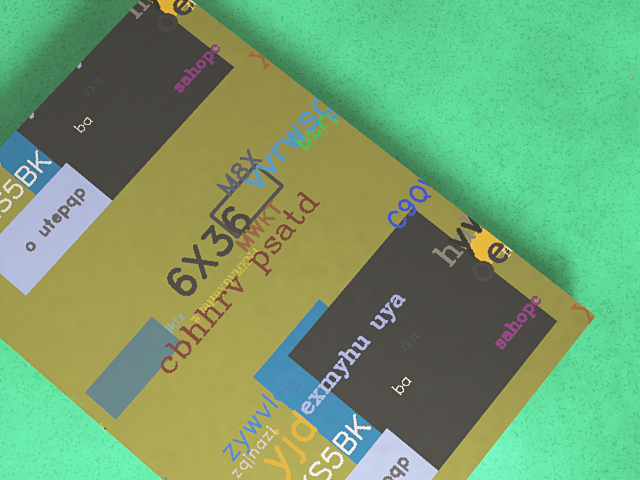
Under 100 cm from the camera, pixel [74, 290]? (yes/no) yes
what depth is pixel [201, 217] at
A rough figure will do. Roughly 48 cm from the viewpoint.
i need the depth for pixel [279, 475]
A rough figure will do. That's 45 cm.
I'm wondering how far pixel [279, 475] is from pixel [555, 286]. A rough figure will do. That's roughly 13 cm.
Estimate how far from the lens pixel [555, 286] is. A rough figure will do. Approximately 47 cm.
